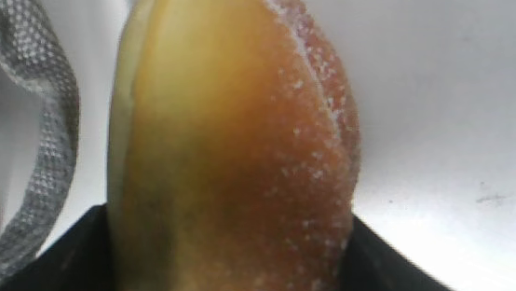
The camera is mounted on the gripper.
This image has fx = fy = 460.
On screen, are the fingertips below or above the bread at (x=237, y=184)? Below.
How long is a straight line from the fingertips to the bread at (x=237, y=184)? About 40 mm.
